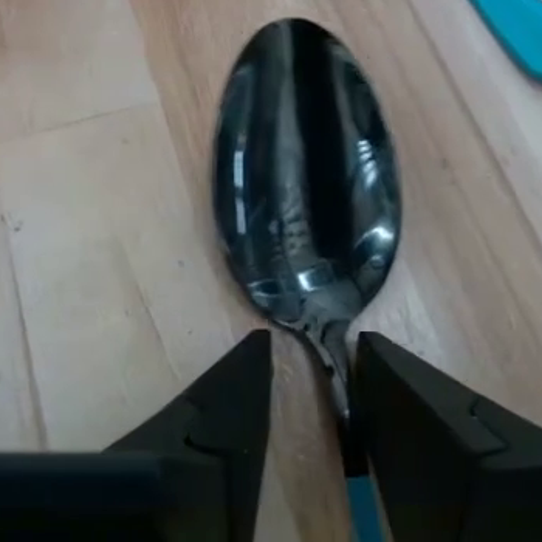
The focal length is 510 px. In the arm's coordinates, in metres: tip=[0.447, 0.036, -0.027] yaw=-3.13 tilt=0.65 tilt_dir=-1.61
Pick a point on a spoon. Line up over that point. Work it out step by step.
Spoon: pixel (305, 169)
Where the gripper would land: (317, 352)
Gap right in the picture ≈ -0.005 m
Gap up in the picture ≈ 0.029 m
Picture right, in the arm's axes = (cos(yaw), sin(yaw)) = (cos(-3.13), sin(-3.13)) = (-1.000, -0.012)
Picture up, in the arm's axes = (-sin(yaw), cos(yaw)) = (0.012, -1.000)
Move = gap right * picture right + gap up * picture up = -0.005 * (-1.000, -0.012) + 0.029 * (0.012, -1.000) = (0.005, -0.029) m
Goal = tip + move = (0.447, 0.036) + (0.005, -0.029) = (0.452, 0.007) m
Length of the move = sqrt(0.005^2 + (-0.029)^2) = 0.029 m
Lined up before moving (within 0.02 m)? 0.029 >= 0.02, so no
